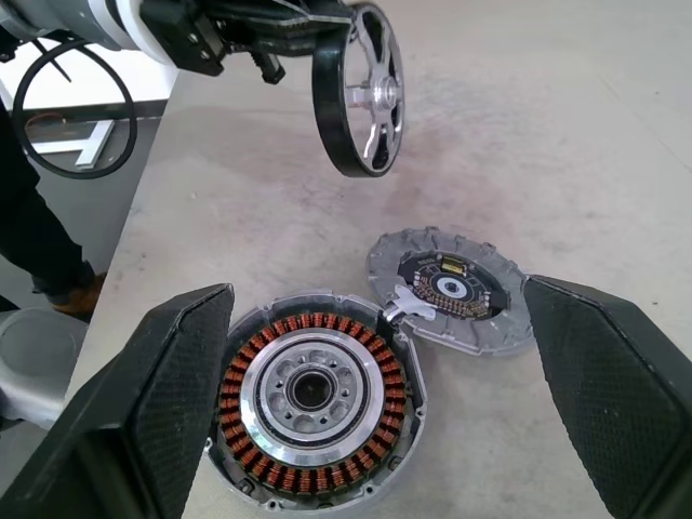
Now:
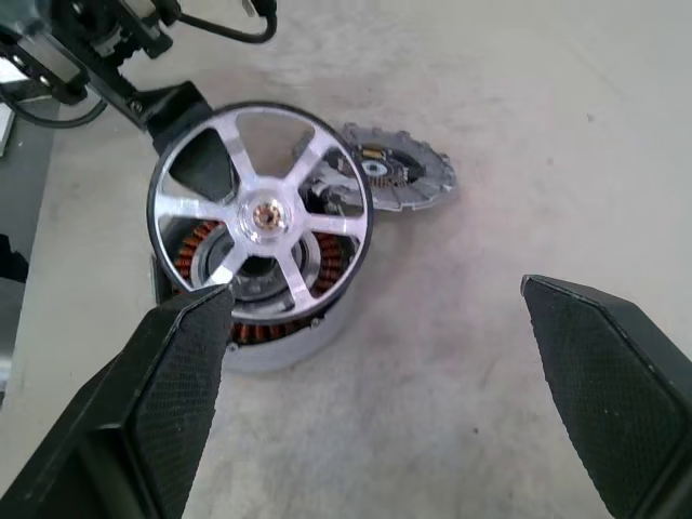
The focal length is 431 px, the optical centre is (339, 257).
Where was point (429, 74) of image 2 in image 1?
[521, 175]
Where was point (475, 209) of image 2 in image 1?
hidden
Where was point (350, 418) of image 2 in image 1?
out of view
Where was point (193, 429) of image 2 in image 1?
on the gripper
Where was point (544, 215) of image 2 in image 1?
hidden
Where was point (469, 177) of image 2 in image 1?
hidden
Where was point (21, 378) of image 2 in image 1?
hidden
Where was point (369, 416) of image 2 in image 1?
out of view
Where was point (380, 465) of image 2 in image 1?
out of view
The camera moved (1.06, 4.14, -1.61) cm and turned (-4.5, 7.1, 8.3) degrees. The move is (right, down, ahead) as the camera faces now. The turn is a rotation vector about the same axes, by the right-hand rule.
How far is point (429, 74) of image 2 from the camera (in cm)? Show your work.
In image 1: (521, 175)
Lens distortion: small
Corrected for the turn = (521, 175) rotated by (4.5, -7.1, -8.3) degrees = (448, 122)
Disparity in y = 122 - 74 = 48 px
Pixels from centre = 122 - 257 = -135 px
Depth = (focal length * move down - pixels from centre * move ahead) / disparity = (431 * 4.14 - (-135) * (-1.61)) / 48 = (1784.34 - 217.35) / 48 = 1566.99 / 48 = 32.6 cm
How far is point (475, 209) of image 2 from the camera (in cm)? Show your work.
In image 1: hidden, so can't triangulate
Depth ~ 23.9 cm
